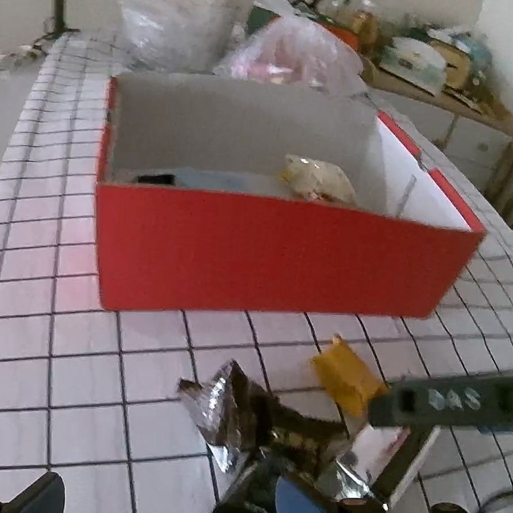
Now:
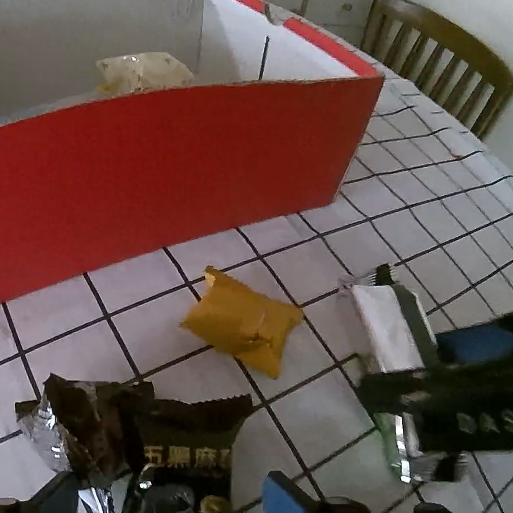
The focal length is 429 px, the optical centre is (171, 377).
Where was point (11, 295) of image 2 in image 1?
[190, 307]
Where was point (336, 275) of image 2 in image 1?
[417, 370]
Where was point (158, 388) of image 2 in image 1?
[283, 402]
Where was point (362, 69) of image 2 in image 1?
[474, 224]
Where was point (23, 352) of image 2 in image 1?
[191, 348]
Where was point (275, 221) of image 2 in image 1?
[384, 319]
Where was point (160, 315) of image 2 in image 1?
[292, 357]
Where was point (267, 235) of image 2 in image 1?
[377, 327]
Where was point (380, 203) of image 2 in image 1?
[463, 328]
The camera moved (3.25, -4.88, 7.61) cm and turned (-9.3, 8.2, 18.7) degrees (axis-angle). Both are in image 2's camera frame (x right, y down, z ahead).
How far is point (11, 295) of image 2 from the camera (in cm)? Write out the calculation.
Match in image 1: (190, 307)
Lens distortion: too large to triangulate
Depth ~ 21.2 cm
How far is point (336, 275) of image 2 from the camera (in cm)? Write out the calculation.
Match in image 1: (417, 370)
Lens distortion: too large to triangulate
Depth ~ 23.4 cm
